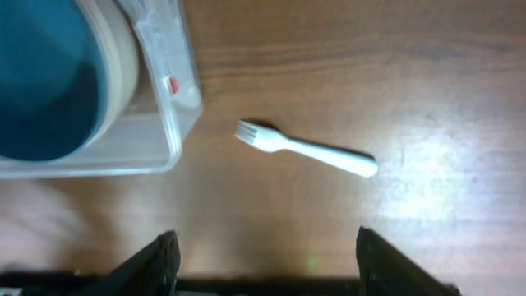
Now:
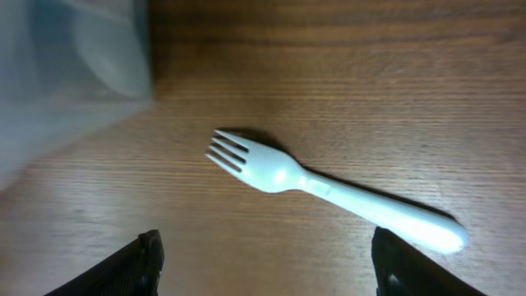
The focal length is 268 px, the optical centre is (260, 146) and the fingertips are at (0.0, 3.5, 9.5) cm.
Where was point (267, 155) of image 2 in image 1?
[267, 132]
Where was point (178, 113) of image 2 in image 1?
[218, 113]
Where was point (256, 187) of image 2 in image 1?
[262, 150]
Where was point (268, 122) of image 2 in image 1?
[266, 114]
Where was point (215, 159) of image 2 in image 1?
[239, 136]
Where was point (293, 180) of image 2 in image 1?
[282, 144]
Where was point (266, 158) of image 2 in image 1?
[266, 133]
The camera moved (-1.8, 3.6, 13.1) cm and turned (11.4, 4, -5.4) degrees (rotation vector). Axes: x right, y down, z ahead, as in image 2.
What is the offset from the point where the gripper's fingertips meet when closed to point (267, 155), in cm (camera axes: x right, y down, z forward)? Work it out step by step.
In image 1: (267, 132)
Lens distortion: small
Corrected for the turn = (267, 132) rotated by (-11.4, -4, 5.4) degrees = (247, 185)
Parallax in y = 185 − 155 = 30 px
Pixels from centre = 185 − 146 = 39 px
Depth = (focal length × move down − pixels from centre × move ahead) / parallax = (268 × 3.6 − 39 × 13.1) / 30 = (964.8 − 510.9) / 30 = 453.9 / 30 = 15.1 cm
Right of the camera = (x − centre x) × depth / focal length = (267 − 260) × 15.1 / 268 = 0.4 cm
Down from the camera = (y − centre y) × depth / focal length = (155 − 146) × 15.1 / 268 = 0.5 cm
Offset = (right, down, depth) − fingertips = (0.4, 0.5, 15.1) − (0.0, 3.5, 9.5) = (0.4, -3.0, 5.6) cm
Between the fingers? no
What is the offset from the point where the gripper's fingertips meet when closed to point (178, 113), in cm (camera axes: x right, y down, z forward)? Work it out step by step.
In image 1: (218, 113)
Lens distortion: small
Corrected for the turn = (218, 113) rotated by (-11.4, -4, 5.4) degrees = (200, 162)
Parallax in y = 162 − 113 = 49 px
Pixels from centre = 162 − 146 = 16 px
Depth = (focal length × move down − pixels from centre × move ahead) / parallax = (268 × 3.6 − 16 × 13.1) / 49 = (964.8 − 209.6) / 49 = 755.2 / 49 = 15.4 cm
Right of the camera = (x − centre x) × depth / focal length = (178 − 260) × 15.4 / 268 = -4.7 cm
Down from the camera = (y − centre y) × depth / focal length = (113 − 146) × 15.4 / 268 = -1.9 cm
Offset = (right, down, depth) − fingertips = (-4.7, -1.9, 15.4) − (0.0, 3.5, 9.5) = (-4.7, -5.4, 5.9) cm
Between the fingers? no
